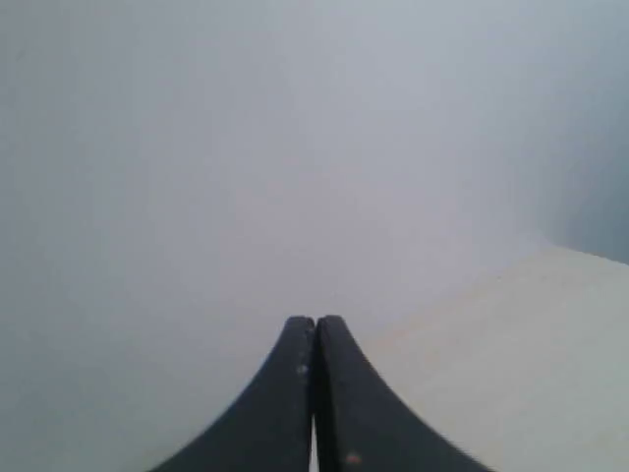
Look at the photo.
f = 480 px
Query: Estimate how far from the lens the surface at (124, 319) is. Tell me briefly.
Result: Somewhere near 47.7 cm.
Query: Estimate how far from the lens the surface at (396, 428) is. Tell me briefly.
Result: Somewhere near 7.2 cm.
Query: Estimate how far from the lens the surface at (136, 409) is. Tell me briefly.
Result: Somewhere near 50.7 cm.
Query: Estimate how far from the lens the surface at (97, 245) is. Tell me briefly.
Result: Somewhere near 44.8 cm.
